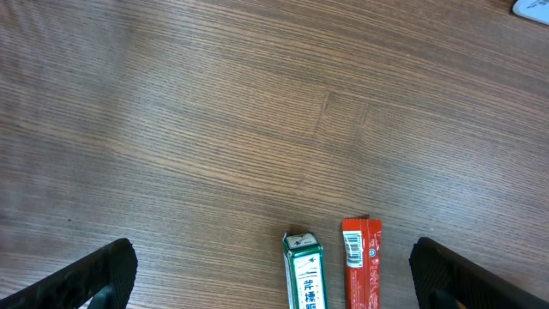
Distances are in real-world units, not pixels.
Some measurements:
As the crow flies, the spot at (x=151, y=59) to the spot at (x=440, y=160) is 26.5 cm.
Seen from the camera, of the spot at (x=452, y=224) and the spot at (x=81, y=118) the further one is the spot at (x=452, y=224).
Looking at the spot at (x=440, y=160) and the spot at (x=151, y=59), what sits nearer the lens is the spot at (x=151, y=59).
Between the spot at (x=452, y=224) and the spot at (x=247, y=229), the distance is 19.5 cm.
Going straight from the spot at (x=81, y=118) to the spot at (x=531, y=29) covers 39.6 cm.
Relative to the camera, the spot at (x=531, y=29) sits at a depth of 25.0 cm.
